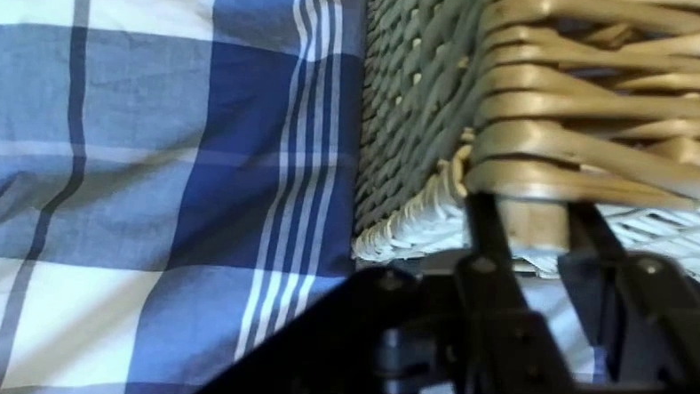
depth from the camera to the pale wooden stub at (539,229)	15 cm
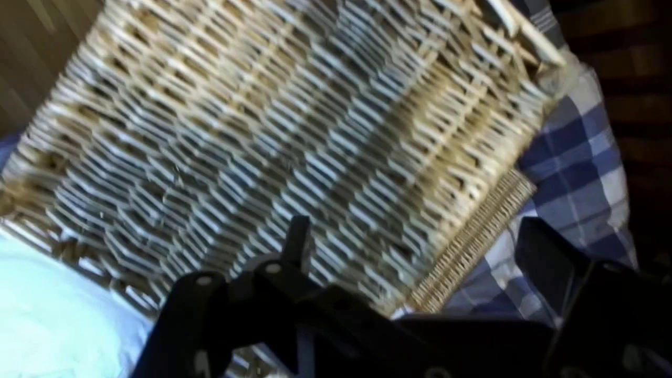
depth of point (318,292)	10 cm
